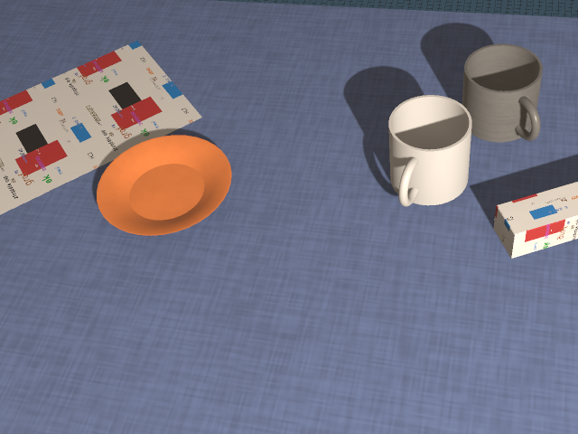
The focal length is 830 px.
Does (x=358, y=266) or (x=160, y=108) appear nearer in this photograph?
(x=358, y=266)

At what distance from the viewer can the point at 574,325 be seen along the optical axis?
0.821 meters

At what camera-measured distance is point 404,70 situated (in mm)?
1103

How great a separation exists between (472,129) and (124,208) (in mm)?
429

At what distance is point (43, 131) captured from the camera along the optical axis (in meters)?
1.104

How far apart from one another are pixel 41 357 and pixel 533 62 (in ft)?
2.130

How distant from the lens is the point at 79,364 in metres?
0.857

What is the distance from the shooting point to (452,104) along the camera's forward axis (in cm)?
92.9

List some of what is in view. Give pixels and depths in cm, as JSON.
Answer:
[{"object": "plate", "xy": [163, 185], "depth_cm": 100.7}]

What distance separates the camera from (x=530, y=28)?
1.129 m

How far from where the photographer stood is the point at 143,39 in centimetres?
121.4

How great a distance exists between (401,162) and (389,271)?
0.401 ft

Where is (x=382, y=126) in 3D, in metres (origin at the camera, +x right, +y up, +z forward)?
(0.117, 0.114, 1.037)

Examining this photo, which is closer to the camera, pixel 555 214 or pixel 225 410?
pixel 225 410

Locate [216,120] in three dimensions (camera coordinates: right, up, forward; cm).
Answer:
(-9.5, 12.5, 107.9)

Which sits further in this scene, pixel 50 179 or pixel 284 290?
pixel 50 179

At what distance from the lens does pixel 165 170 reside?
1024mm

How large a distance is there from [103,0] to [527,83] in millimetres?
669
